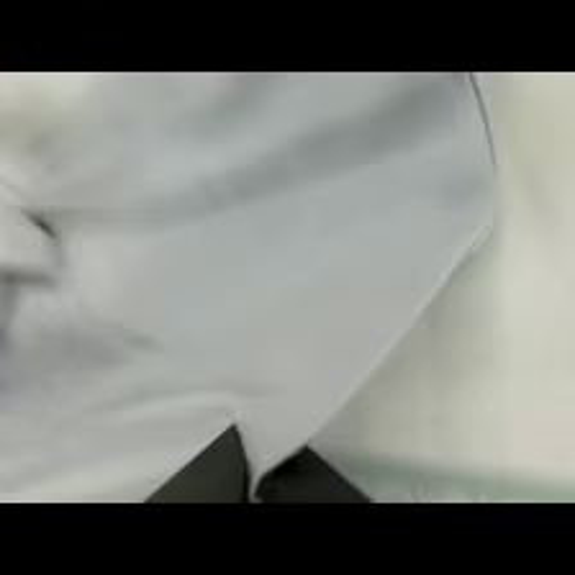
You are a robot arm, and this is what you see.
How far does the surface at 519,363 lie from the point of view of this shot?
That's 28.5 cm.
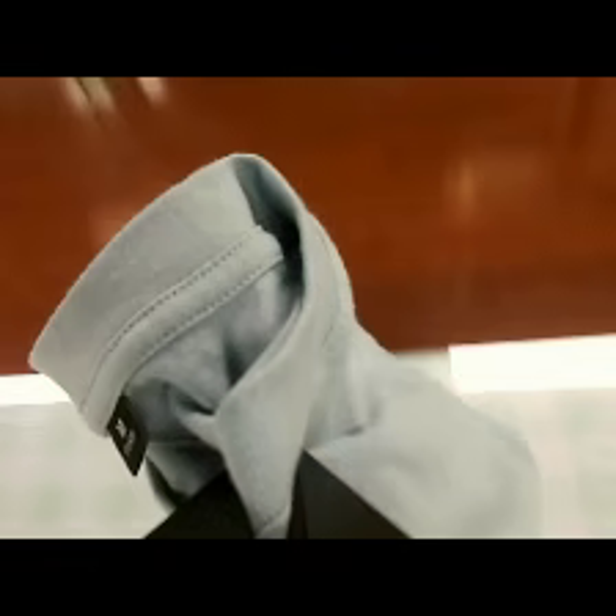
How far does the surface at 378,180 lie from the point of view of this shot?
That's 72.4 cm.
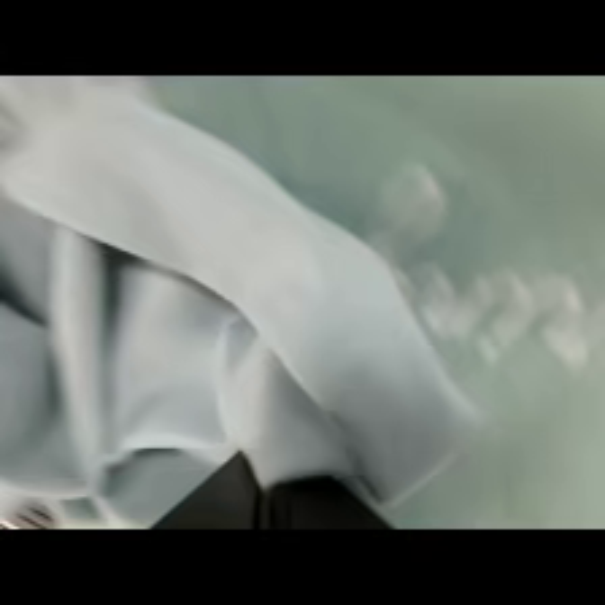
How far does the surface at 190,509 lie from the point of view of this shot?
That's 13.4 cm.
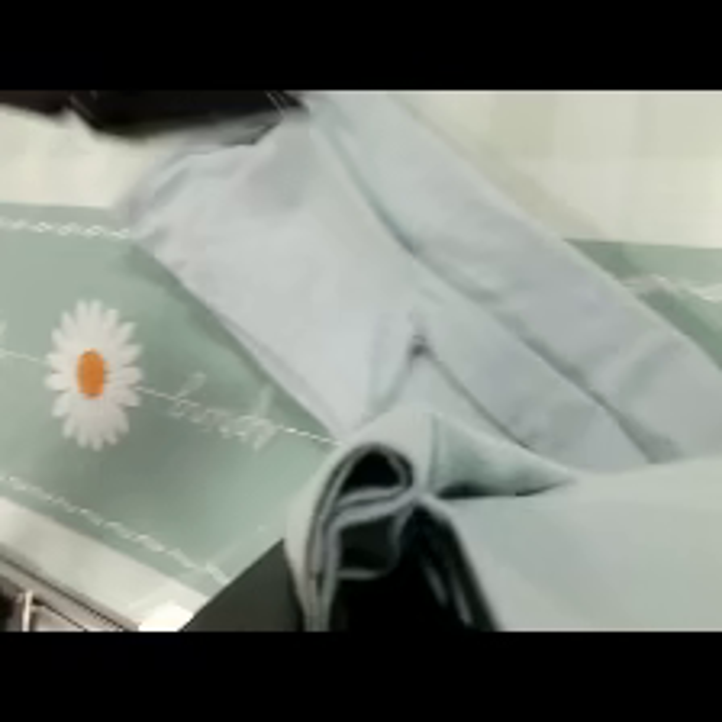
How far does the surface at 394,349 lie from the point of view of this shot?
That's 42.8 cm.
